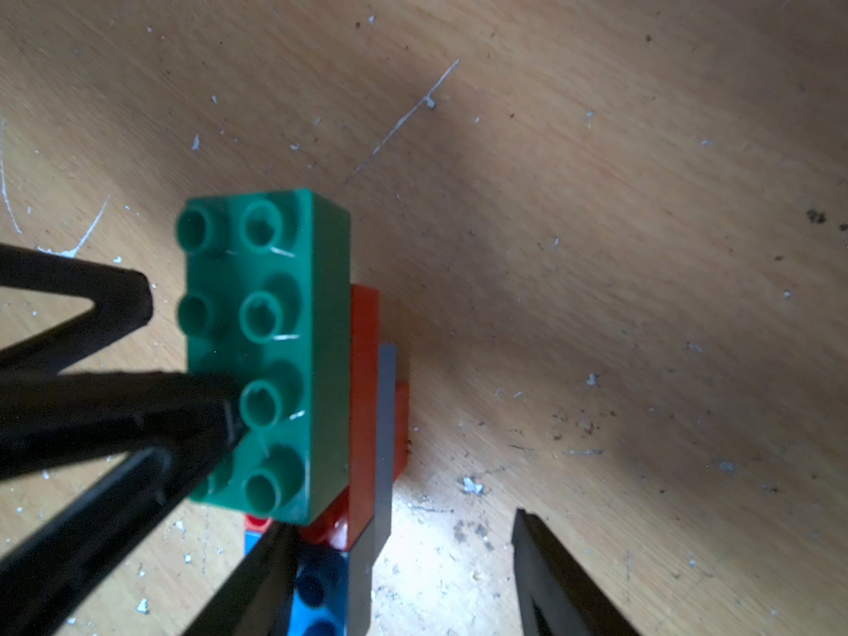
Measured only along the gripper's pointing direction, how far away from the fingertips is the green brick near (264,308)? Report lengths in centimetres. Just the number. -> 0.6
Is the closest approach of the TCP's axis to the green brick near (264,308) within 3.1 centimetres? (yes/no) -> no
